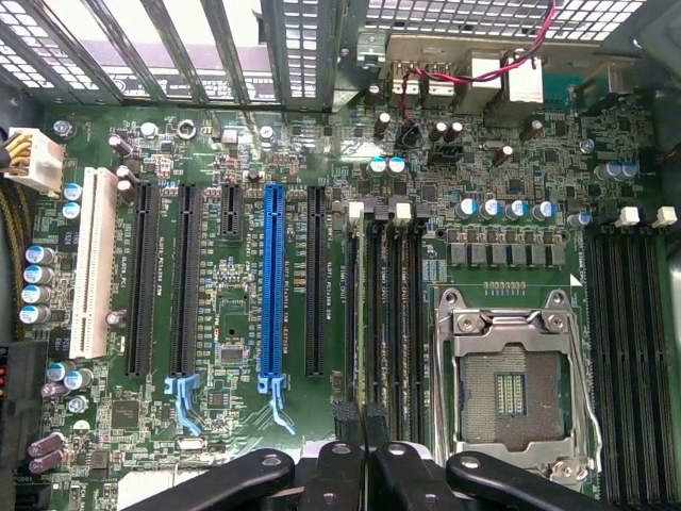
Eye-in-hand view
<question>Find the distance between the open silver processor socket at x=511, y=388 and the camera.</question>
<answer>20.5 cm</answer>
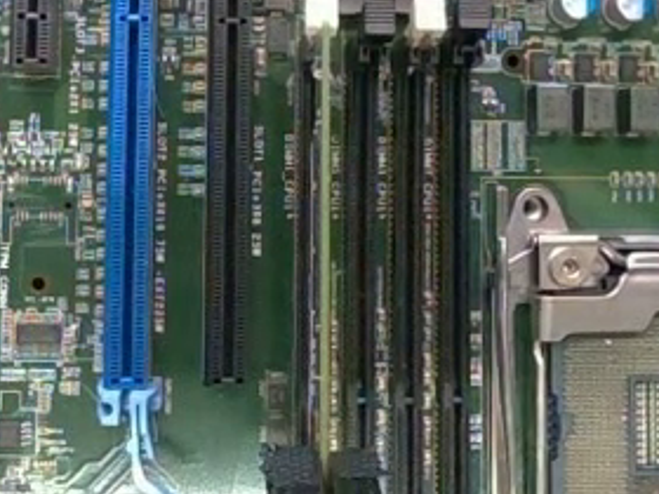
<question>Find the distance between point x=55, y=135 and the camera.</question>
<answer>19.5 cm</answer>
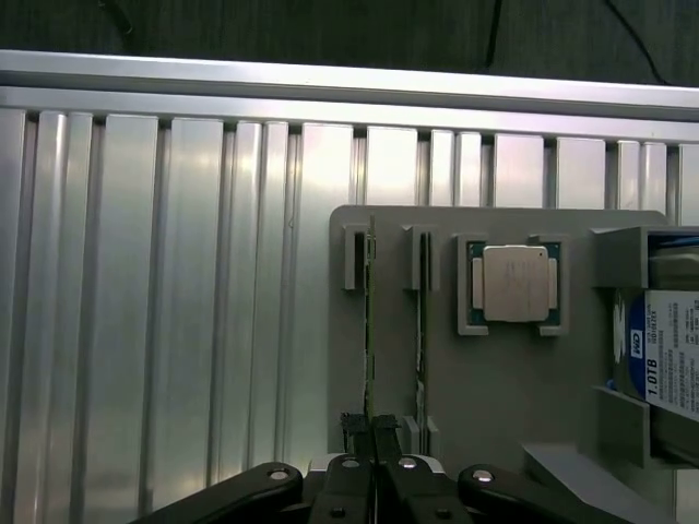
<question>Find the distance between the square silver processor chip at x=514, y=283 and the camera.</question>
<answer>24.0 cm</answer>
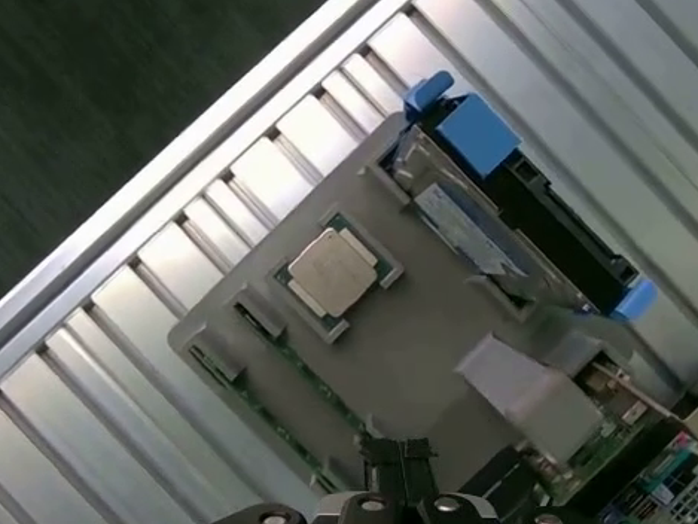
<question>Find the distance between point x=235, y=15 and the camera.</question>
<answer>122.1 cm</answer>
